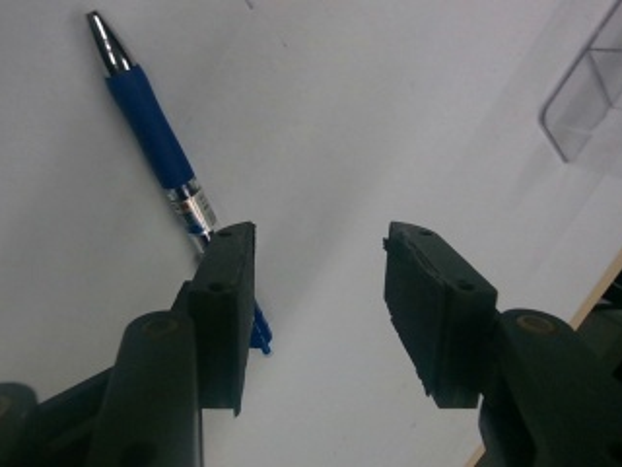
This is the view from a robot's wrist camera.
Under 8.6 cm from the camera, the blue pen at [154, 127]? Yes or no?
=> No
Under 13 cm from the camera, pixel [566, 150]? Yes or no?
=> No
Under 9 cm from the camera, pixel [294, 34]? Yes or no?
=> No
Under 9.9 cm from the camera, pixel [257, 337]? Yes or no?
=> No
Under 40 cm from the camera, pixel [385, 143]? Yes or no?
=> Yes
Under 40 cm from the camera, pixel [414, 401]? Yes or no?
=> Yes
